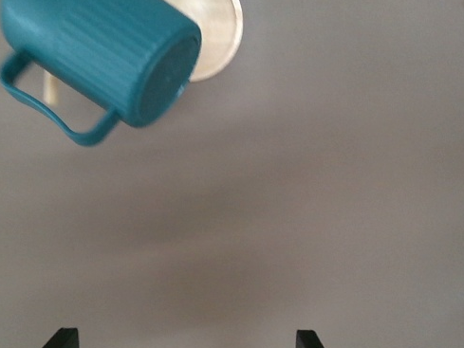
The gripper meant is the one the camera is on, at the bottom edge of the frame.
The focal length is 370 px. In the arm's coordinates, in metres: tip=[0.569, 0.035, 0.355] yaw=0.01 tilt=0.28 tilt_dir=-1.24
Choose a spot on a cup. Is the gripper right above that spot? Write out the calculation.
Cup: at (83, 22)
Where the gripper would land: (179, 154)
Error right in the picture ≈ -0.049 m
Error up in the picture ≈ 0.137 m
Picture right, in the arm's axes = (cos(yaw), sin(yaw)) = (cos(0.01), sin(0.01)) = (1.000, 0.010)
Picture up, in the arm's axes = (-sin(yaw), cos(yaw)) = (-0.010, 1.000)
Move = error right × picture right + error up × picture up = -0.049 × (1.000, 0.010) + 0.137 × (-0.010, 1.000) = (-0.050, 0.137) m
Goal = tip + move = (0.569, 0.035) + (-0.050, 0.137) = (0.519, 0.172) m
Length of the move = √((-0.050)² + 0.137²) = 0.146 m
Lined up (within 0.02 m)? 0.146 ≥ 0.02, so no
